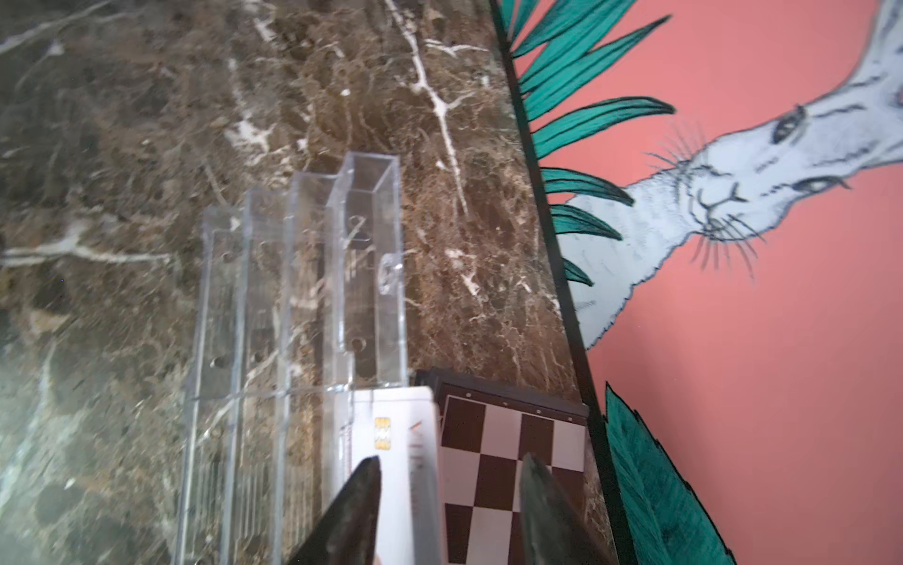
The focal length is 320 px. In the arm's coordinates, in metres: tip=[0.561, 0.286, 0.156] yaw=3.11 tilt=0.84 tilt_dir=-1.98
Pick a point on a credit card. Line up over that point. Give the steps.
Credit card: pixel (391, 430)
Spot straight below the gripper: (418, 460)
Offset right in the picture ≈ -0.007 m
Offset up in the picture ≈ 0.009 m
Picture right, in the arm's axes = (cos(yaw), sin(yaw)) = (cos(3.11), sin(3.11)) = (-1.000, 0.032)
Picture up, in the arm's axes = (-sin(yaw), cos(yaw)) = (-0.032, -1.000)
Move = offset right · picture right + offset up · picture up = -0.007 · (-1.000, 0.032) + 0.009 · (-0.032, -1.000) = (0.007, -0.009) m
New position = tip + move = (0.561, 0.286) + (0.007, -0.009) = (0.568, 0.277) m
Length of the move = √(0.007² + (-0.009)²) = 0.011 m
Lined up already (within 0.02 m)? 0.011 < 0.02, so yes
